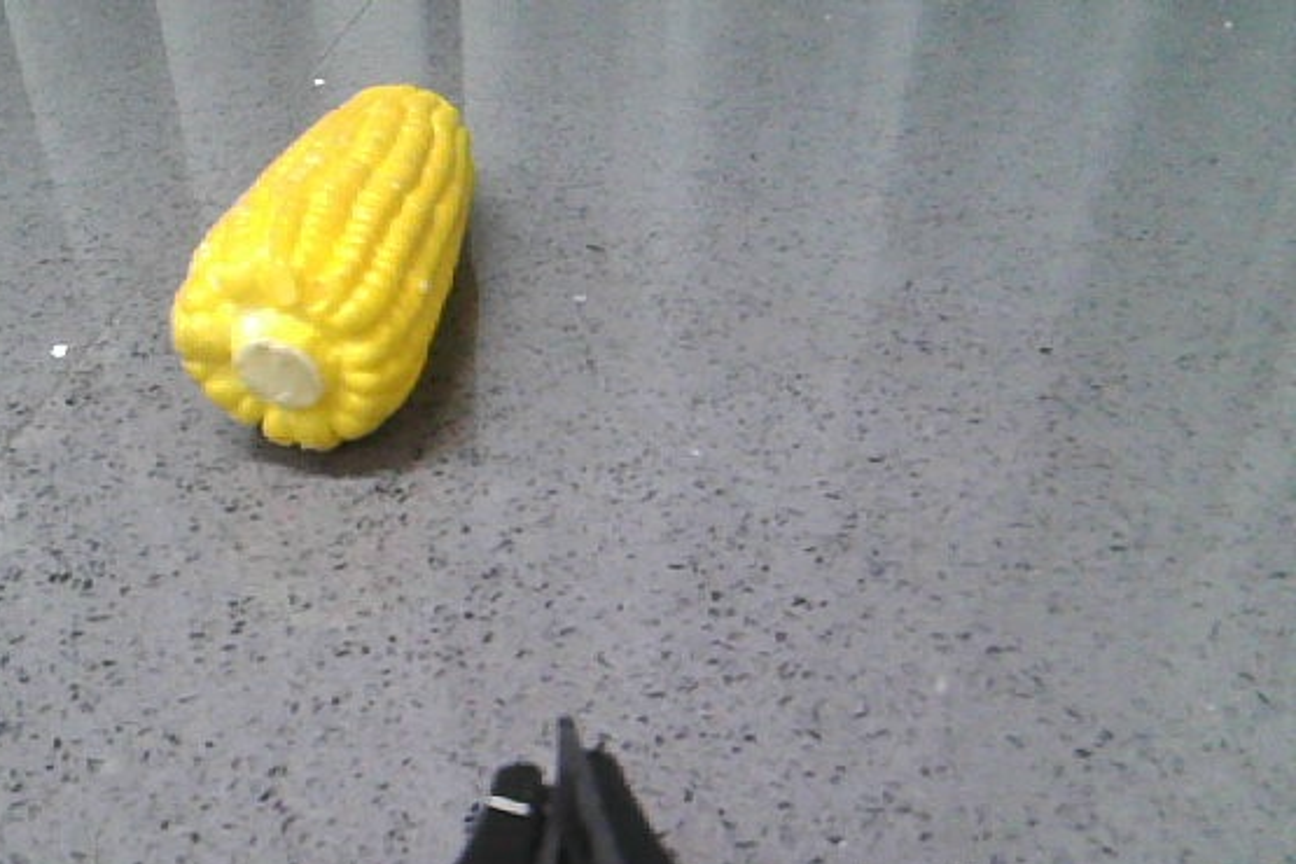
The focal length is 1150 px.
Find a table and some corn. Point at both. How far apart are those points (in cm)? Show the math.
Table: pixel (923, 465), depth ≈ 24.6 cm
Corn: pixel (332, 258), depth ≈ 22.5 cm
Offset in the image plane ≈ 12.8 cm
Depth offset = 24.6 - 22.5 = 2.1 cm
Total distance = √(offset in the image plane² + depth offset²) = √(12.8² + 2.1²) = 13.0 cm
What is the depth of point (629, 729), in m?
0.183
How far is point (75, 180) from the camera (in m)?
0.378
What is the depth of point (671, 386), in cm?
27.3
